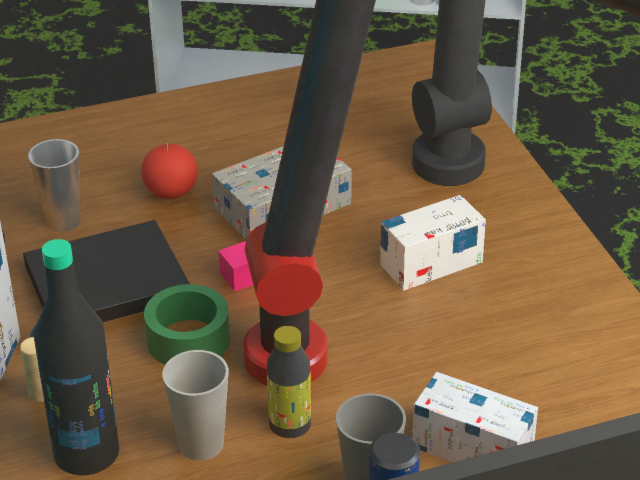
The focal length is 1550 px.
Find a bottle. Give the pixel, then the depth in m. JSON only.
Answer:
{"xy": [289, 385], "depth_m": 1.754}

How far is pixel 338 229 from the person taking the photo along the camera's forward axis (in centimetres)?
211.5

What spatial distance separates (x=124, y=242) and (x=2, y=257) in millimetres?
239

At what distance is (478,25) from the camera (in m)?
2.045

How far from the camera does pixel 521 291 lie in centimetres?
200.9

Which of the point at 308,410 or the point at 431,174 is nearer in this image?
the point at 308,410

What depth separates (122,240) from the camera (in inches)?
81.19

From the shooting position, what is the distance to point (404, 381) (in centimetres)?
188.0

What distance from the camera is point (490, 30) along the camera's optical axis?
404.9cm

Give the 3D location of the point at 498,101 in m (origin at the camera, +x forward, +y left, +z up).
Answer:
(3.283, -0.378, 0.293)

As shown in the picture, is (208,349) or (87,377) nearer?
(87,377)

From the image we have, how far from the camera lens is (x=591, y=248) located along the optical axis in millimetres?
2077

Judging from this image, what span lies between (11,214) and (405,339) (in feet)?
1.954

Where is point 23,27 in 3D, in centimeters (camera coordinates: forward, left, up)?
(408.4, 78.1, 56.0)

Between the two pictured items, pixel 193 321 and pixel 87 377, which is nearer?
pixel 87 377

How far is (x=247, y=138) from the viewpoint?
2.288m

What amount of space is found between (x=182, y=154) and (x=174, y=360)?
46.7cm

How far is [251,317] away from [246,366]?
102 millimetres
